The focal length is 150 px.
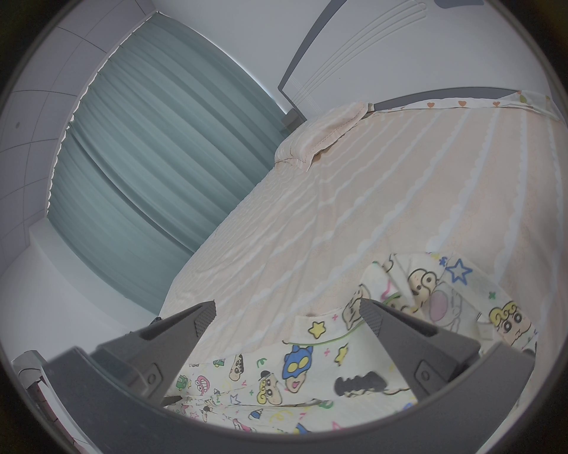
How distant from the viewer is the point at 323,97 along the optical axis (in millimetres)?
687

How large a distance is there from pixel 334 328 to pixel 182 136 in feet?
5.58

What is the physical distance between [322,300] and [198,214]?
62.76 inches

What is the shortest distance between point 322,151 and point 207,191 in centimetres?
122.6

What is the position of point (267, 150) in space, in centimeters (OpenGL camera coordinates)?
(-16.1, 77.2, -142.6)

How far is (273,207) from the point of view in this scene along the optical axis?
55.9cm

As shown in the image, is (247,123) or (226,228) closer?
(226,228)

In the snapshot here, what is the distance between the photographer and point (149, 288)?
1.62m

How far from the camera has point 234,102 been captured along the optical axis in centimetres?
115.1

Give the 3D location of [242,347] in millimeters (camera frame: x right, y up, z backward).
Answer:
(-76, -218, -230)

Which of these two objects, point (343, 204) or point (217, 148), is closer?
point (343, 204)

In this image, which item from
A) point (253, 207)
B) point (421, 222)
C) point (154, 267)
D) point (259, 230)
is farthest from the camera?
point (154, 267)

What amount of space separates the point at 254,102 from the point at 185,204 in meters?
1.22

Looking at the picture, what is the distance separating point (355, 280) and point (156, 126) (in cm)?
184.8

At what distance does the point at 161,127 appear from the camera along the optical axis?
1036 millimetres

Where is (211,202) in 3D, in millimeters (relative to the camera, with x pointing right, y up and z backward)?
(-733, 251, -1456)

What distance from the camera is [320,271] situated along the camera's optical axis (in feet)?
0.76

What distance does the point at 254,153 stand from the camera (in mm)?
1399

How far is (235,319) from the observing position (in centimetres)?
29.6

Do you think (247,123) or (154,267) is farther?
(154,267)

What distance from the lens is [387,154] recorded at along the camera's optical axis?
0.29 m

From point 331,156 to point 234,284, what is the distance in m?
0.51

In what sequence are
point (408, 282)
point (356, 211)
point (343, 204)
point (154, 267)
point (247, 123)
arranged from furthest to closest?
1. point (154, 267)
2. point (247, 123)
3. point (343, 204)
4. point (356, 211)
5. point (408, 282)
